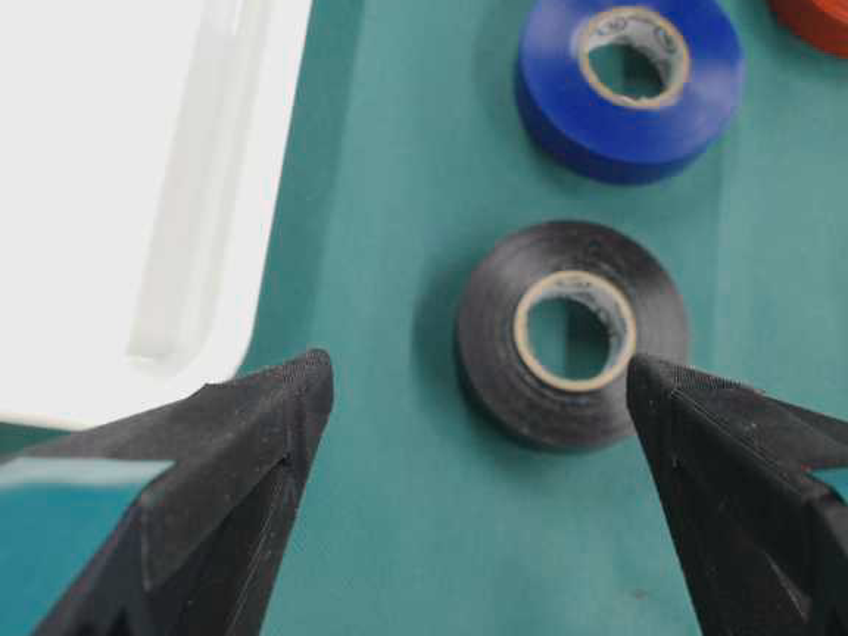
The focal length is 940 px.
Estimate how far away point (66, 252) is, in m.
0.282
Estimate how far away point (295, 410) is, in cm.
14.1
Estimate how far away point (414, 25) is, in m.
0.319
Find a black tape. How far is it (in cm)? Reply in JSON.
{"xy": [551, 415], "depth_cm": 27.2}
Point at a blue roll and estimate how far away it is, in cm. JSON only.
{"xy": [610, 136], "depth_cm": 30.0}
